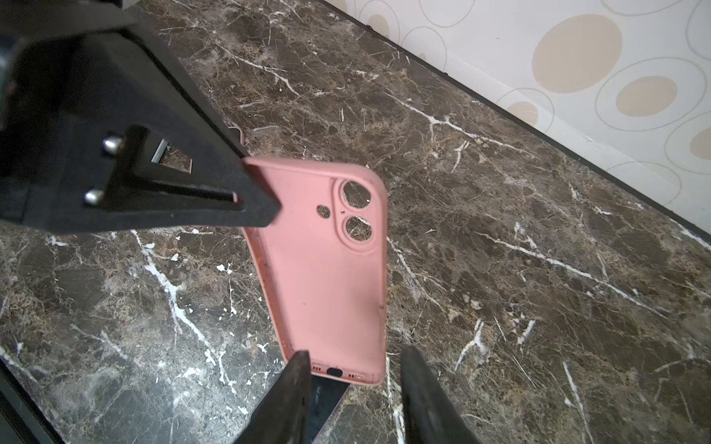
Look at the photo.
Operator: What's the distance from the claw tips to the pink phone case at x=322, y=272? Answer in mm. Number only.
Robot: 54
